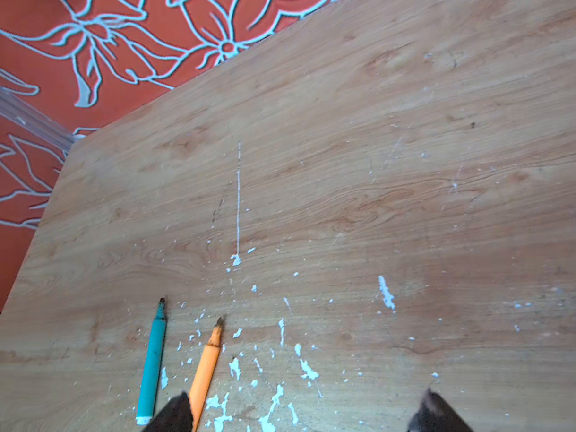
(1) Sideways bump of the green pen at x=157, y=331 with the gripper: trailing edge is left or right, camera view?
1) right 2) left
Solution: 1)
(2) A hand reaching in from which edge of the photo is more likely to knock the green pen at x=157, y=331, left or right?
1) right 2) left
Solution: 2)
